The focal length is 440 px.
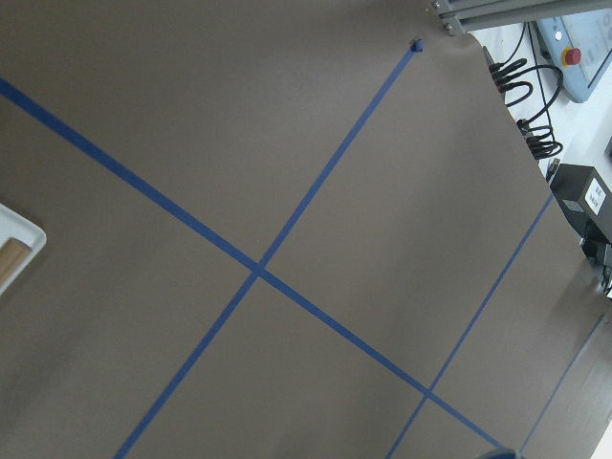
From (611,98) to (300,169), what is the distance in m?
0.890

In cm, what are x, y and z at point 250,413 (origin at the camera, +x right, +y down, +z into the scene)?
(-6.6, 21.1, 51.8)

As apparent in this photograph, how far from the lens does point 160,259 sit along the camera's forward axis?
1.377 ft

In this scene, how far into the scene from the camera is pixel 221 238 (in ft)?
1.473

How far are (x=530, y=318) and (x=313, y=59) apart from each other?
0.642 m

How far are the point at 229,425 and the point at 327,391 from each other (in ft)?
0.447

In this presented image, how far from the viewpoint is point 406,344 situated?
645mm

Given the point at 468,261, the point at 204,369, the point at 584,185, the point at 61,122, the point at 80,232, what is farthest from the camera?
the point at 584,185

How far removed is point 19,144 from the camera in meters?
0.340

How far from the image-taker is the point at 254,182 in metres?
0.455

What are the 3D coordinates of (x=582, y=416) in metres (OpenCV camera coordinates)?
(0.671, 0.448, 1.074)

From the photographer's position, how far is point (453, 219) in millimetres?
639

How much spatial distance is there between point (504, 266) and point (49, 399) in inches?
26.01

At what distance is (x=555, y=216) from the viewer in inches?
30.99

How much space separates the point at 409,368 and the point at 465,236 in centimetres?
21.3

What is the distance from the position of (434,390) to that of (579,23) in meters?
0.722

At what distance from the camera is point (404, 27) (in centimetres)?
51.5

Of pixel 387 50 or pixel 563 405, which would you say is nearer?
pixel 387 50

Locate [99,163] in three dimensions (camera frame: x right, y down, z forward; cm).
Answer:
(-17.3, -5.8, 37.3)

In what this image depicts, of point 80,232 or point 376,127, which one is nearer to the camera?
point 80,232

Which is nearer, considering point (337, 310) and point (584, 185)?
point (337, 310)

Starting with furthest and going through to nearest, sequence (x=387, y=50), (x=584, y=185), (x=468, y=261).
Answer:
1. (x=584, y=185)
2. (x=468, y=261)
3. (x=387, y=50)

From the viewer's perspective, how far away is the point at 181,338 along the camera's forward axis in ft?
1.473
